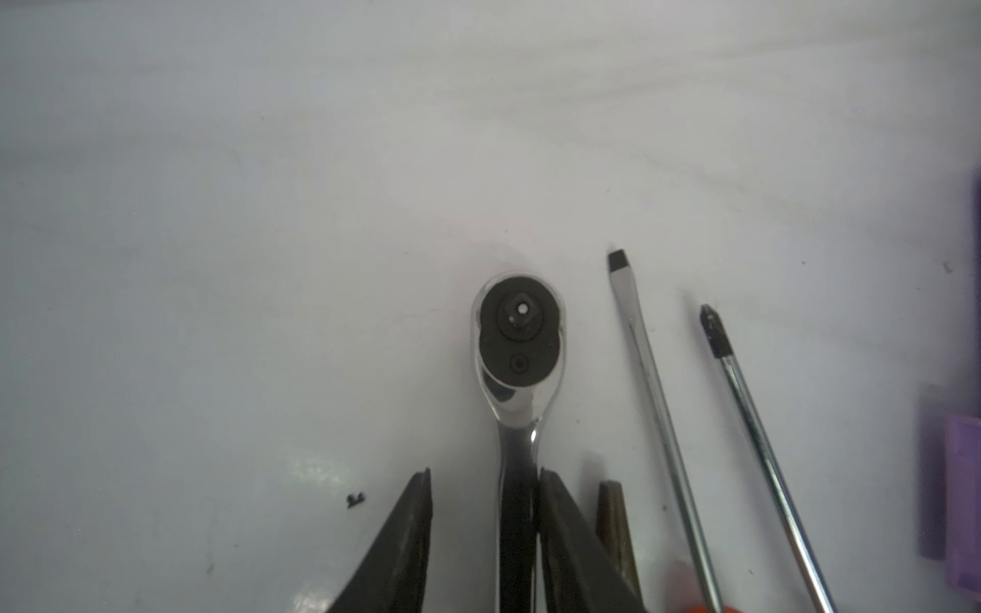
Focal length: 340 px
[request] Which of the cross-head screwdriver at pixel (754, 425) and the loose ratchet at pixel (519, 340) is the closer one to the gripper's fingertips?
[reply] The loose ratchet.
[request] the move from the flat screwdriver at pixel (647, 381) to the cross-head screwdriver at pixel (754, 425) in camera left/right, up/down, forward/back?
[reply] 31 millimetres right, then 11 millimetres down, then 5 millimetres back.
